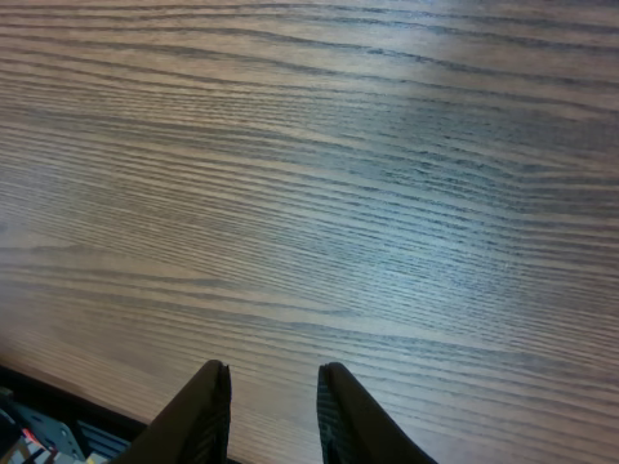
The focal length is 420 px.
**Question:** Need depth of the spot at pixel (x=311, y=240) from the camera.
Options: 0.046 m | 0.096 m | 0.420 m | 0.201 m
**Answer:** 0.201 m

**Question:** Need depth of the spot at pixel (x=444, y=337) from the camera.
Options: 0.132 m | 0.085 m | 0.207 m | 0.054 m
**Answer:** 0.207 m

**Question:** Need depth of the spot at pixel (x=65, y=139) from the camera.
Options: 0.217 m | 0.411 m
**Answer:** 0.217 m

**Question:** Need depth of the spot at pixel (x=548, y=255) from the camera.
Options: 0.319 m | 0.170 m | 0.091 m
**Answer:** 0.170 m

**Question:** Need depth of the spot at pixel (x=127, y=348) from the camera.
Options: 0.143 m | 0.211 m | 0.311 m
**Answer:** 0.311 m

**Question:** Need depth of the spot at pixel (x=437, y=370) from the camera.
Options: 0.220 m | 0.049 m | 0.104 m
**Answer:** 0.220 m

